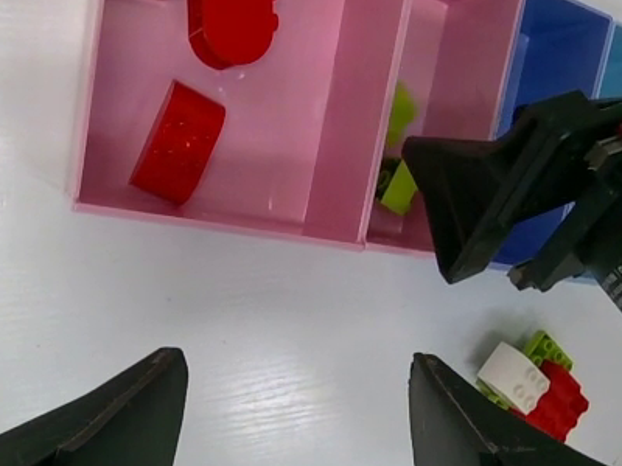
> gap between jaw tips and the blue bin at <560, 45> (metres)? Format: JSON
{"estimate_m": 0.363}
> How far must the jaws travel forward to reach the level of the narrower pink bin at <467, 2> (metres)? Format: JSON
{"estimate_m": 0.307}
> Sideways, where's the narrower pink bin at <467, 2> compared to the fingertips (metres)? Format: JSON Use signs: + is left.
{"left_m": -0.100}
